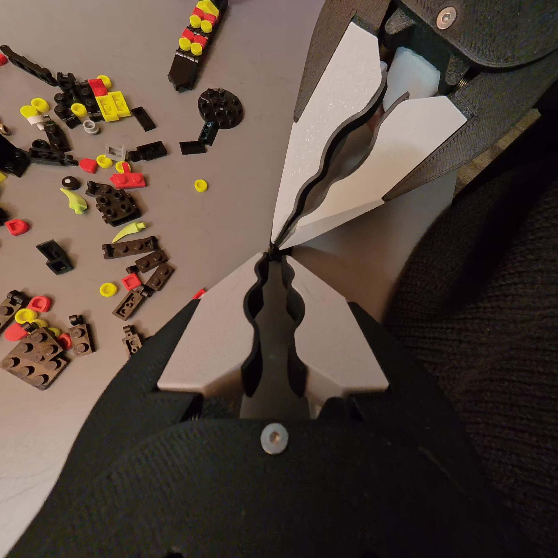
(1) How far from the camera would you say the black round plate at pixel (220, 108) is, in inches? Use a full sentence.
Solution: The black round plate at pixel (220, 108) has a depth from the camera of 6.8 inches.
(2) Order the surface at (202, 229) and the surface at (389, 205) by distance to the camera: which is closest? Use a full sentence.
Solution: Out of the surface at (202, 229) and the surface at (389, 205), closest to the camera is the surface at (202, 229).
(3) Guess how far the long black build at pixel (193, 45) is from the lens. [inches] Use a full sentence.
Solution: The distance from the camera to the long black build at pixel (193, 45) is 6.6 inches.
(4) Which one is closer to the lens, the surface at (553, 475) or the surface at (82, 492), in this image? Use a full sentence.
Solution: Between the surface at (553, 475) and the surface at (82, 492), the lens is nearest to the surface at (82, 492).
(5) Measure how far the black round plate at pixel (220, 108) and the long black build at pixel (193, 45) are from each other. [inches] Use a full sentence.
Solution: The 3D distance between the black round plate at pixel (220, 108) and the long black build at pixel (193, 45) comes to 1.8 inches.
(6) The surface at (395, 211) is how far from the surface at (82, 492), in inches? Use a full sentence.
Solution: The straight-line distance between the surface at (82, 492) and the surface at (395, 211) is 8.7 inches.
(7) I'd like to know the distance between the surface at (401, 399) and the surface at (389, 205). [inches] Use a full sentence.
Solution: The segment joining the surface at (401, 399) and the surface at (389, 205) has a length of 6.6 inches.
